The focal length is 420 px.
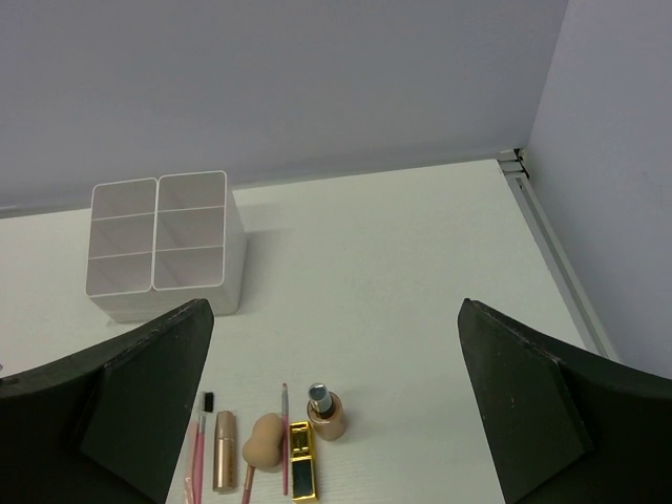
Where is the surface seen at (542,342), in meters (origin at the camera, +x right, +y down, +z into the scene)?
(0.050, 0.022, 0.098)

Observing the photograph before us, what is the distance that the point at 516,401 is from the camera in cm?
10.0

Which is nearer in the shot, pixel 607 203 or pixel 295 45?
pixel 607 203

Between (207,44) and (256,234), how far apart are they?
0.281 metres

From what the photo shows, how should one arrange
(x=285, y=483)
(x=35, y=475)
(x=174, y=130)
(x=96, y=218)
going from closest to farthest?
(x=35, y=475) → (x=285, y=483) → (x=96, y=218) → (x=174, y=130)

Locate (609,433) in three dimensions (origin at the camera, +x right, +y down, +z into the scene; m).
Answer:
(0.045, 0.029, 0.066)

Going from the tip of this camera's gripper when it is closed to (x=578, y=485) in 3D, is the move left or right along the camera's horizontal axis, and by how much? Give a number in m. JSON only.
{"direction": "right", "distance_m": 0.045}

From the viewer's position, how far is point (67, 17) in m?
0.533

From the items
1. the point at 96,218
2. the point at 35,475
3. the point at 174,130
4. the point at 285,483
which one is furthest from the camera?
the point at 174,130

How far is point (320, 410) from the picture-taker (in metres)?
0.397

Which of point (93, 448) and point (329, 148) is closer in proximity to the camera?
point (93, 448)

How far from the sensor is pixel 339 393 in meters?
0.482

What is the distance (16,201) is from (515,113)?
923mm

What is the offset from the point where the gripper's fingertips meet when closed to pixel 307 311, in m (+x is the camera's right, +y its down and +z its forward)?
(-0.034, 0.061, 0.410)

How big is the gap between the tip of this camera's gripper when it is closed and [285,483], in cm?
35.8

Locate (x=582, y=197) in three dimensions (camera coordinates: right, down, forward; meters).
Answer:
(0.354, -0.074, 0.580)

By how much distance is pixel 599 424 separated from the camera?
6.8cm

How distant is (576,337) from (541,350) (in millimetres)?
485

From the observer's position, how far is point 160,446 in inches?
4.23

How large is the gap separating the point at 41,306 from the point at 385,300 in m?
0.517

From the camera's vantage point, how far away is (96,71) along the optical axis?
1.943 ft

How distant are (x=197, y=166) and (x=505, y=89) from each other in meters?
0.534

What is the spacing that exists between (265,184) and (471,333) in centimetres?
66.2

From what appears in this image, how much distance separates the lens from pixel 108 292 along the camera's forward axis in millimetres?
576

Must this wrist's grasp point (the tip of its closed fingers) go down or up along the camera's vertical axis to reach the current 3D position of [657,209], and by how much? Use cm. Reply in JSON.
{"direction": "up", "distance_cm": 6.5}

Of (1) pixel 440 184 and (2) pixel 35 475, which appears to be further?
(1) pixel 440 184

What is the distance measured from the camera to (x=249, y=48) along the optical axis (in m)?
0.578
